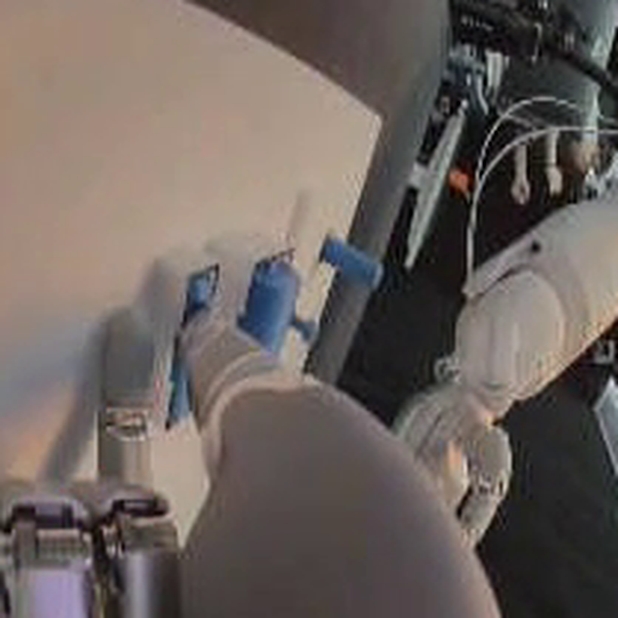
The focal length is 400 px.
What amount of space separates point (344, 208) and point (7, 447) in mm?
287

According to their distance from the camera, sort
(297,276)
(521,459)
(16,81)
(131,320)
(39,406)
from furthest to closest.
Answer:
1. (521,459)
2. (297,276)
3. (131,320)
4. (39,406)
5. (16,81)

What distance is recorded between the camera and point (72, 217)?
85 millimetres

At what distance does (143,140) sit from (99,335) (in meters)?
0.05

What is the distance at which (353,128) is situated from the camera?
0.28 meters

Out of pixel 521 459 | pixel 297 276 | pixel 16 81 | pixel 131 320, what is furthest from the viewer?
pixel 521 459

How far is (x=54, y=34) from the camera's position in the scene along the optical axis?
0.07 m

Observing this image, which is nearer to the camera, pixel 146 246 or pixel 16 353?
pixel 16 353

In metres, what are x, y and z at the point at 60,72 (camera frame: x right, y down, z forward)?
(-0.047, -0.043, 0.070)

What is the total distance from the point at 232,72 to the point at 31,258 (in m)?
0.08

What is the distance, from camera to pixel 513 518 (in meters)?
1.51

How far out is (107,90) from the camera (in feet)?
0.27

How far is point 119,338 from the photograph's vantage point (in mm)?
113

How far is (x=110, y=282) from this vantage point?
106mm

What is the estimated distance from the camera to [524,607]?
119.9 centimetres

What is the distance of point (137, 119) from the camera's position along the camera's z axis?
0.315ft

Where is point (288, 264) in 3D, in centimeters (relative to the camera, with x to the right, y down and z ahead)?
(-0.9, -1.5, 17.6)

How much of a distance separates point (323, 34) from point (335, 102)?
4.4 centimetres

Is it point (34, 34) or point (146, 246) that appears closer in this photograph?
point (34, 34)

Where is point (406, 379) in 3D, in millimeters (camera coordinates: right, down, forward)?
(450, 243, 1833)

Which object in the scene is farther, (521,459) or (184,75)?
(521,459)

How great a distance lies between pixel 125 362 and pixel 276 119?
0.10 metres

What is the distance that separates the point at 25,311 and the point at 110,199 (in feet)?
0.11
